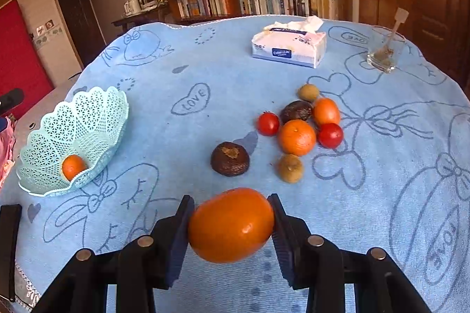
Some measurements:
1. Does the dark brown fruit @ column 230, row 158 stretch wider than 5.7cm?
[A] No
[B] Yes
A
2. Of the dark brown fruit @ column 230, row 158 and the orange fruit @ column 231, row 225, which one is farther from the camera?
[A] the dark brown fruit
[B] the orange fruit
A
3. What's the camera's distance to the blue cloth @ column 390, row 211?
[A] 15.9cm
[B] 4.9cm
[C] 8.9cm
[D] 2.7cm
A
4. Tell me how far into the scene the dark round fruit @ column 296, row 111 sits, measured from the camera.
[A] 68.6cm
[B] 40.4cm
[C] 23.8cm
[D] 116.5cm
C
